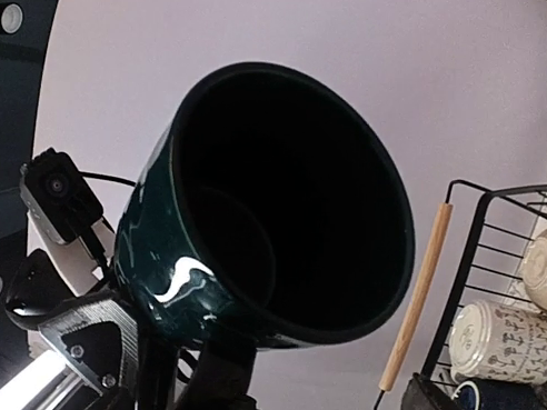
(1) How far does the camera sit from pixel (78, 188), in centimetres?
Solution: roughly 20.7 centimetres
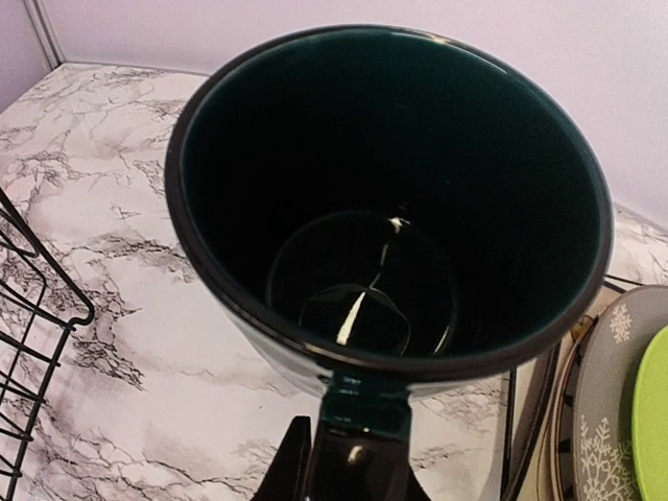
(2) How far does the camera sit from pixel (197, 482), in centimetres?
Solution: roughly 16.7 centimetres
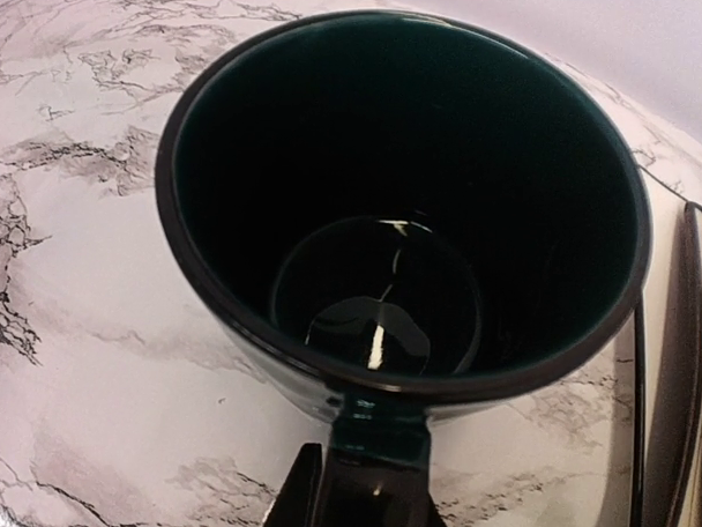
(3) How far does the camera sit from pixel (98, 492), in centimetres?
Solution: roughly 9.9 centimetres
